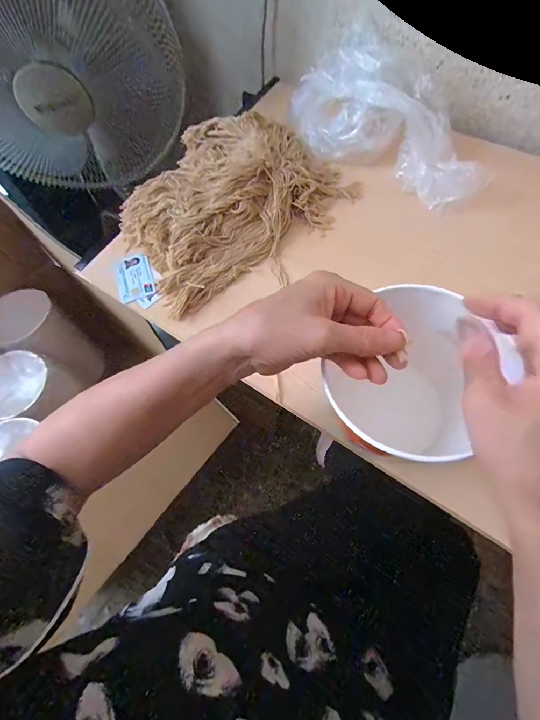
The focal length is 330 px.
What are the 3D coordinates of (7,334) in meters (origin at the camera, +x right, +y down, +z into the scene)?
(-0.696, -0.068, 0.886)

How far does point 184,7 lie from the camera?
67.7cm

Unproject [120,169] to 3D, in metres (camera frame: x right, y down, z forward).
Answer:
(-0.359, -0.459, 0.802)

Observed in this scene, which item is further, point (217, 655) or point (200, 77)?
point (200, 77)

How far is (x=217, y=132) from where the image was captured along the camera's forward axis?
0.56 meters

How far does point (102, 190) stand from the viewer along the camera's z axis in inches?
32.40

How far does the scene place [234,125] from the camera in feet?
1.81

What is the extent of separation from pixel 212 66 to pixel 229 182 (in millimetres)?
500

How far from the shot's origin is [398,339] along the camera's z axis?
0.25 metres

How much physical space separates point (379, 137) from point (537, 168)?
23.1cm

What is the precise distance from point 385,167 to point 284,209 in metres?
0.20

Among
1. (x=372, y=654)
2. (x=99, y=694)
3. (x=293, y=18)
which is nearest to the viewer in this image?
(x=99, y=694)

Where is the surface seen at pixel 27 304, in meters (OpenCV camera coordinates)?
(-0.648, -0.149, 0.890)

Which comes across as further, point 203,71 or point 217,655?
point 203,71

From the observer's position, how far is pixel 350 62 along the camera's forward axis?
52.7cm

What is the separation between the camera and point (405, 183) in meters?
0.53

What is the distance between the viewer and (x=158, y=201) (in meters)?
0.52

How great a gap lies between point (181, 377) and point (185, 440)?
487mm

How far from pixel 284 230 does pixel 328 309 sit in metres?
0.32

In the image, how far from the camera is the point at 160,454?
0.69m

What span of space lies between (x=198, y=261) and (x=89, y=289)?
1.577 feet

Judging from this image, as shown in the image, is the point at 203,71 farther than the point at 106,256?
Yes

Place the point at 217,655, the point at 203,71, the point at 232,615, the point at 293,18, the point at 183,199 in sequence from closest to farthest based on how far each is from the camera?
the point at 217,655
the point at 232,615
the point at 183,199
the point at 293,18
the point at 203,71
